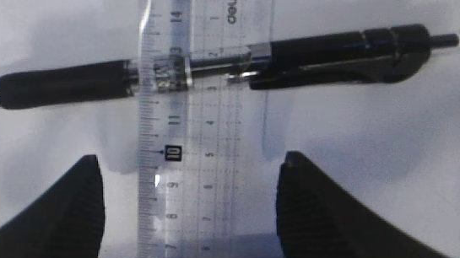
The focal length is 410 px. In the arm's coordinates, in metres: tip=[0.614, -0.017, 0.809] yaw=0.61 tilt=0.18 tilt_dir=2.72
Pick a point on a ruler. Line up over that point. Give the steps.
Ruler: pixel (195, 144)
Going straight down, the gripper lands at: (190, 147)
Gap right in the picture ≈ 0.002 m
Gap up in the picture ≈ 0.001 m
Picture right, in the arm's axes = (cos(yaw), sin(yaw)) = (cos(0.61), sin(0.61)) = (0.820, 0.573)
Picture up, in the arm's axes = (-sin(yaw), cos(yaw)) = (-0.573, 0.820)
Move = gap right × picture right + gap up × picture up = 0.002 × (0.820, 0.573) + 0.001 × (-0.573, 0.820) = (0.001, 0.002) m
Goal = tip + move = (0.614, -0.017) + (0.001, 0.002) = (0.615, -0.015) m
Distance to move = √(0.001² + 0.002²) = 0.002 m
Lined up already (within 0.02 m)? 0.002 < 0.02, so yes
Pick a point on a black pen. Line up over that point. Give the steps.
Black pen: pixel (198, 71)
Going straight down, the gripper lands at: (190, 147)
Gap right in the picture ≈ 0.003 m
Gap up in the picture ≈ 0.027 m
Picture right, in the arm's axes = (cos(yaw), sin(yaw)) = (cos(0.61), sin(0.61)) = (0.820, 0.573)
Picture up, in the arm's axes = (-sin(yaw), cos(yaw)) = (-0.573, 0.820)
Move = gap right × picture right + gap up × picture up = 0.003 × (0.820, 0.573) + 0.027 × (-0.573, 0.820) = (-0.013, 0.024) m
Goal = tip + move = (0.614, -0.017) + (-0.013, 0.024) = (0.601, 0.007) m
Distance to move = √((-0.013)² + 0.024²) = 0.027 m
Lined up already (within 0.02 m)? 0.027 ≥ 0.02, so no
